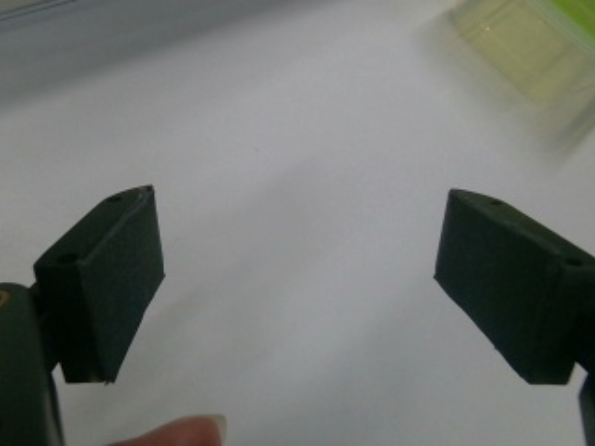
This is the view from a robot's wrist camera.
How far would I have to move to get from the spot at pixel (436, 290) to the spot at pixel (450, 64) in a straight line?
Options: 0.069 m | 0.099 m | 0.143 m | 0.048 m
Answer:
0.143 m
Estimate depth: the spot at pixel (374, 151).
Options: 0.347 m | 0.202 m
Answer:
0.202 m
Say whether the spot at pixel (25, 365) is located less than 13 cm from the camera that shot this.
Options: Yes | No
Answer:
Yes
